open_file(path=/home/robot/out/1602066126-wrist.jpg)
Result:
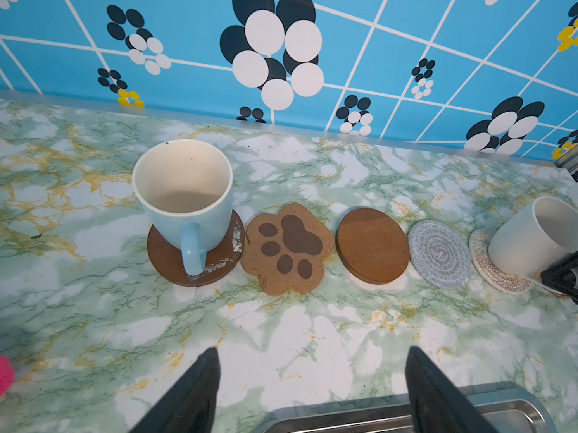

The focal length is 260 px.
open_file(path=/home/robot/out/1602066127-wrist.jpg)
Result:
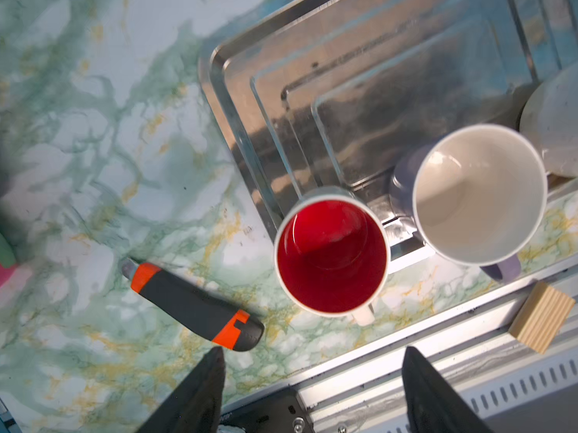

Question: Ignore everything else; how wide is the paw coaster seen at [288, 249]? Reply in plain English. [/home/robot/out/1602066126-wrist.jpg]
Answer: From the image, the width of the paw coaster seen at [288, 249] is estimated at 4.8 inches.

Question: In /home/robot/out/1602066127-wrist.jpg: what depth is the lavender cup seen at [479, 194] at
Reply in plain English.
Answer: The camera depth at the lavender cup seen at [479, 194] is 9.0 inches.

